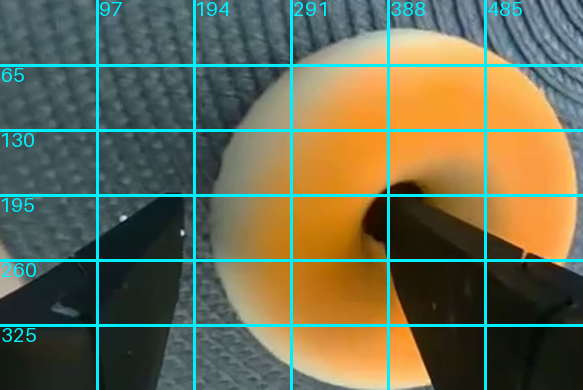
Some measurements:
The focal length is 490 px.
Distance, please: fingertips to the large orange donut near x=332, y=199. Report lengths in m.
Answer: 0.015 metres
